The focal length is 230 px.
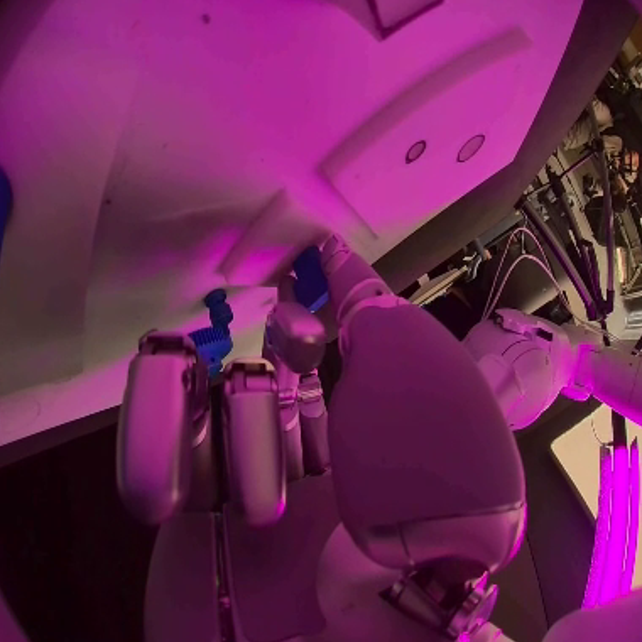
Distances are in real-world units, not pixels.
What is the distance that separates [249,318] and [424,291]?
4.906 feet

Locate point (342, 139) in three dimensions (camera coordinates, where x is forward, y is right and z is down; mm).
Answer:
(84, 8, -61)

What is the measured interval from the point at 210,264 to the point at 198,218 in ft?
0.094

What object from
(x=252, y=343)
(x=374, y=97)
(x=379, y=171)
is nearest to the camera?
(x=374, y=97)

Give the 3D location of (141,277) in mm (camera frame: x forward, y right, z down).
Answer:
(82, -79, -16)

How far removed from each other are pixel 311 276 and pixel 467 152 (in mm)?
121

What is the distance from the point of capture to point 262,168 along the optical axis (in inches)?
3.11

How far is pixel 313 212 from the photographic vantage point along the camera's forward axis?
11.0 centimetres

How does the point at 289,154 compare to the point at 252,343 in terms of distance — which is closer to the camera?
the point at 289,154

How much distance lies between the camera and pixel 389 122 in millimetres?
79

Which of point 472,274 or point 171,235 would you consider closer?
point 171,235

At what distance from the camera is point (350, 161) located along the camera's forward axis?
0.293 feet

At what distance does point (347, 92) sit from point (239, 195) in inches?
2.00

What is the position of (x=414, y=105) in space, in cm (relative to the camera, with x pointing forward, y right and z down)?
(7.4, 3.7, -7.2)

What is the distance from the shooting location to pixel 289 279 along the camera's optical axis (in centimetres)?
14.1

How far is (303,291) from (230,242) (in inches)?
1.83

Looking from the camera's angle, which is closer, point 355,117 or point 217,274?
point 355,117

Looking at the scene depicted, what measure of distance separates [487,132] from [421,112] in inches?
2.79

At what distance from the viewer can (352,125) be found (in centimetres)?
8.0

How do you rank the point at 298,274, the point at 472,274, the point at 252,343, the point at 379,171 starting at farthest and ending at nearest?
the point at 472,274 > the point at 252,343 > the point at 298,274 > the point at 379,171

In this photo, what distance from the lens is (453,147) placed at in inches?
4.17

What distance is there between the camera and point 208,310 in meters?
0.141

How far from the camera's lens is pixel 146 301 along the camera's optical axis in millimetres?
95
